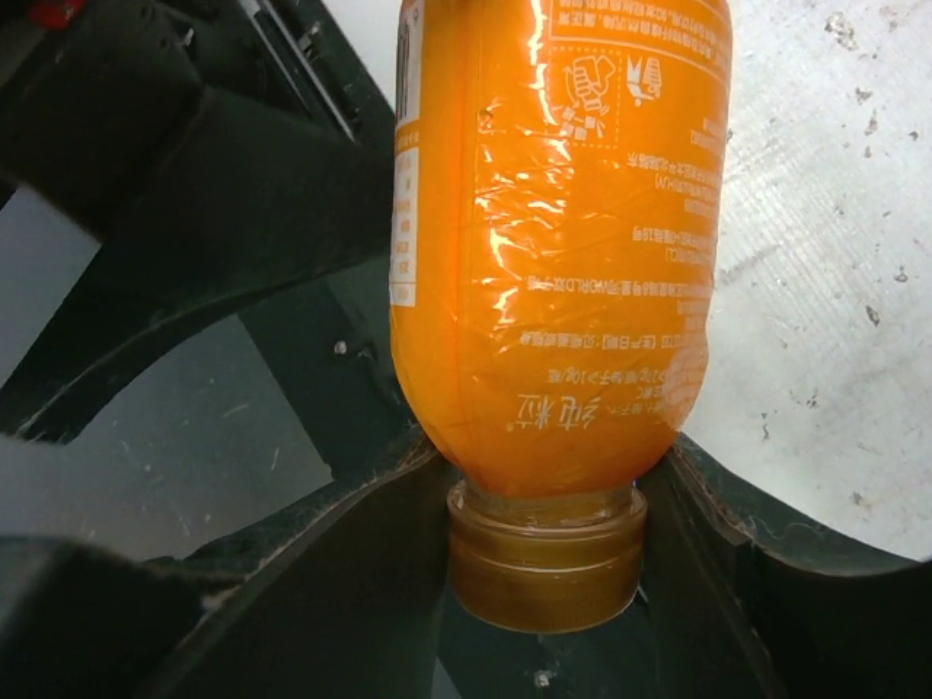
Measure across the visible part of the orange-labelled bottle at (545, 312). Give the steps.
Real span ≈ 5.3 cm
Edge pixels: (392, 308), (705, 318)
Span in pixels = √((705 - 392)² + (318 - 308)²) = 313 px
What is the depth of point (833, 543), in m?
0.075
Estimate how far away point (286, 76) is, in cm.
42.1
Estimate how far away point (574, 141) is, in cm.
9.2
